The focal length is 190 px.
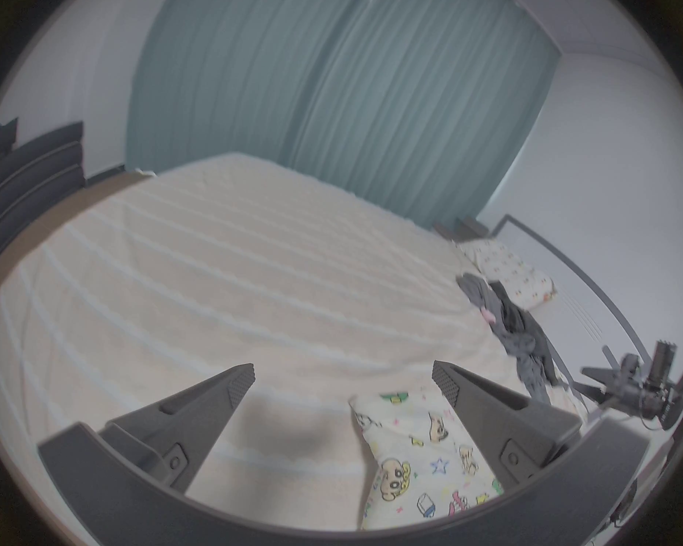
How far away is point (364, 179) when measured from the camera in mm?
1352

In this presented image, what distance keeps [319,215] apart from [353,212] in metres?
0.232

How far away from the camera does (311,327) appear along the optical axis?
0.297 metres

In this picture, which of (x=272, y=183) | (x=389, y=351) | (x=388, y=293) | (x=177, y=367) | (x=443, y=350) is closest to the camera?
(x=177, y=367)

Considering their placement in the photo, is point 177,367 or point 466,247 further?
point 466,247

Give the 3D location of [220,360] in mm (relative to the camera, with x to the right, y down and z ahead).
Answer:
(-150, 109, 198)

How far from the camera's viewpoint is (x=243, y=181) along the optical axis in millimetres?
640

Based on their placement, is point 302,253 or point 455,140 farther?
point 455,140

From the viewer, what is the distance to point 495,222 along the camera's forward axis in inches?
54.15

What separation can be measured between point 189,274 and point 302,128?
1.299 meters

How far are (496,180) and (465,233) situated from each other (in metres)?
0.613

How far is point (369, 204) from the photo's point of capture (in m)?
1.109

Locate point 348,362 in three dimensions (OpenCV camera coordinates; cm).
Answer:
(1.1, 13.6, 27.5)

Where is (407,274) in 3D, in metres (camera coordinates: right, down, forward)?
(0.206, 0.005, 0.580)

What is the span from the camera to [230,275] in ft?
1.002

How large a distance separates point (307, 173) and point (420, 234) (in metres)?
0.915

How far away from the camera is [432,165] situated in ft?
4.223

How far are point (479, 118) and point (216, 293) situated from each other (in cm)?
193.1

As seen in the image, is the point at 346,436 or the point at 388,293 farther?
the point at 388,293

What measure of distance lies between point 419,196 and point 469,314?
1.201m

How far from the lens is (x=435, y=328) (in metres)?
0.422

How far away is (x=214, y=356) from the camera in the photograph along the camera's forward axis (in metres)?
0.198

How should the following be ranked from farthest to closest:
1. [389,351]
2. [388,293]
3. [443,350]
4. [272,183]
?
[272,183] → [388,293] → [443,350] → [389,351]
